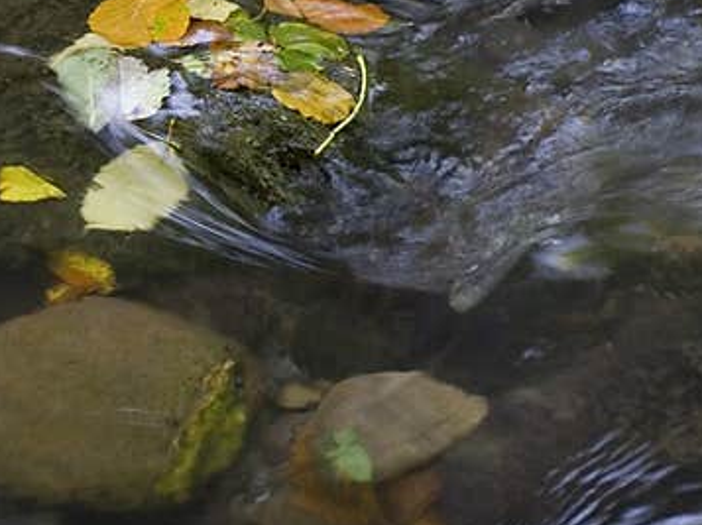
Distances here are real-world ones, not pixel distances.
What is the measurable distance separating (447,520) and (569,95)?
1.55m

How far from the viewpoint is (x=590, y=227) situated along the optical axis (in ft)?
14.1

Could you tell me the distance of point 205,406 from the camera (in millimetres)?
3789

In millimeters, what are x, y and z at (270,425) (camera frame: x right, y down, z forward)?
(-183, 370, 3842)

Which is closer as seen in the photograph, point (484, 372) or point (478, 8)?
point (484, 372)

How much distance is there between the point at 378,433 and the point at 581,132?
1.25 meters

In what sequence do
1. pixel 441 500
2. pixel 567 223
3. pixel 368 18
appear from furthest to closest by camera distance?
pixel 368 18 > pixel 567 223 > pixel 441 500

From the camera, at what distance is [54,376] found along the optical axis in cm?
385

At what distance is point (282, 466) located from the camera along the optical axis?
3.75 metres

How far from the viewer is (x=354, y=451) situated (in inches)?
147

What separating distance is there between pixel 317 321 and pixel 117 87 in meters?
0.93

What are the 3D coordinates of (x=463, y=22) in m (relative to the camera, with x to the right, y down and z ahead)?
(0.34, -0.73, 5.07)

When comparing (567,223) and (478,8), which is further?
(478,8)

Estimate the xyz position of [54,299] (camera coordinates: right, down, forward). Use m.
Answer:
(-0.73, 0.09, 4.16)

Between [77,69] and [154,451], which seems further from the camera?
[77,69]

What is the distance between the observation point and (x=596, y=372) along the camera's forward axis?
12.9 ft

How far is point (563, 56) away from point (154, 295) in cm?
149

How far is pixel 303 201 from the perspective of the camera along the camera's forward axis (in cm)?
440

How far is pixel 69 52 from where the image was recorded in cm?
464

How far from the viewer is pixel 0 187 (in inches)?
172

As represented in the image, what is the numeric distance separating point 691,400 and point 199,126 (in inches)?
59.0

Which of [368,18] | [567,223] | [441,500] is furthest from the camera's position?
[368,18]

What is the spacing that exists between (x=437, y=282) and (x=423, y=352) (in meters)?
0.25
